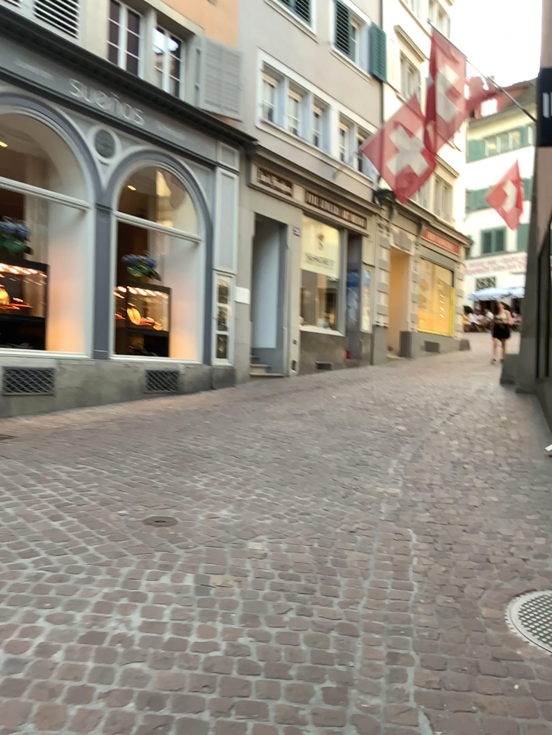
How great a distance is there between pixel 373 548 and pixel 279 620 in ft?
3.13

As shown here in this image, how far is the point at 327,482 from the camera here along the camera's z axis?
445 centimetres

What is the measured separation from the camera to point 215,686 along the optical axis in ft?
6.55

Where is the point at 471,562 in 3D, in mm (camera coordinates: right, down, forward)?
(989, 1024, 3076)

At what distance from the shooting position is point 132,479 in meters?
4.16

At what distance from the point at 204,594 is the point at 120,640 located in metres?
0.47

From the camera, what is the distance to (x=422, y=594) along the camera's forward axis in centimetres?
274

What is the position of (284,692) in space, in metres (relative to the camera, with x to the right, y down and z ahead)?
(0.03, 1.09, 2.00)

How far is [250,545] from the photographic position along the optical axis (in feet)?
10.4

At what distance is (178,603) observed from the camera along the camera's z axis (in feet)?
8.20

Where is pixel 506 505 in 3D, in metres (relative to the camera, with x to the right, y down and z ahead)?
(1.49, 0.94, 3.94)

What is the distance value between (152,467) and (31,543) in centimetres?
155

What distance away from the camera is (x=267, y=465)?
4832mm

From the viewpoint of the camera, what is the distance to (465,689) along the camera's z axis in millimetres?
2057

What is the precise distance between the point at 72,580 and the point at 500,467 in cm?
345

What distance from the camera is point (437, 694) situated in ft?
6.66
